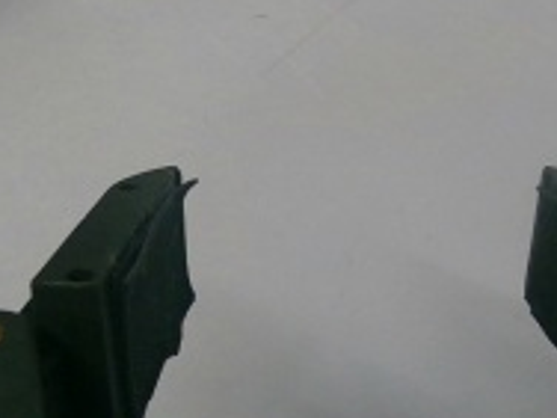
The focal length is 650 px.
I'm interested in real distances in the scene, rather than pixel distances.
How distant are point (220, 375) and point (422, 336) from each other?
0.154 ft

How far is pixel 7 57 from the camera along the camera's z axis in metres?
0.266

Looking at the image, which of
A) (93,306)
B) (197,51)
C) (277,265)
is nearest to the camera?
(93,306)

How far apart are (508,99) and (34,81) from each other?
0.174 metres

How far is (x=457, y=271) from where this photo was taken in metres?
0.160

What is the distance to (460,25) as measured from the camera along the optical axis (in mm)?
246

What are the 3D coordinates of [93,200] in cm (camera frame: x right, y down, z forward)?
(-5.5, -0.3, 19.6)

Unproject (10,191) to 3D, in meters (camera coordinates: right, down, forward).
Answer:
(-0.083, -0.006, 0.204)

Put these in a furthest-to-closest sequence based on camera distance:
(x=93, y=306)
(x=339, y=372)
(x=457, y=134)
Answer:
(x=457, y=134)
(x=339, y=372)
(x=93, y=306)

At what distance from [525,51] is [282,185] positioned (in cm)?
10.7

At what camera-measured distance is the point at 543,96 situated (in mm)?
208

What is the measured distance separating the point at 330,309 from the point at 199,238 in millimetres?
44

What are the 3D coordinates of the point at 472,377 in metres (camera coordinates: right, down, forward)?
(0.042, 0.037, 0.139)

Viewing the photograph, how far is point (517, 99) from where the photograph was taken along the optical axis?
0.682ft

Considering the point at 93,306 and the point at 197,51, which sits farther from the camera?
the point at 197,51

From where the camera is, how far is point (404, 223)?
6.85 inches

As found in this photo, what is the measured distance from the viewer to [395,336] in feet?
0.488

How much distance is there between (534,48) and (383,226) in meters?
0.105

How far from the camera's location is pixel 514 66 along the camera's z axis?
222 millimetres

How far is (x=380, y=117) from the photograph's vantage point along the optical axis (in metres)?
0.209

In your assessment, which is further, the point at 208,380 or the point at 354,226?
the point at 354,226

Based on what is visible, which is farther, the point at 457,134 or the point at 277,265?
the point at 457,134
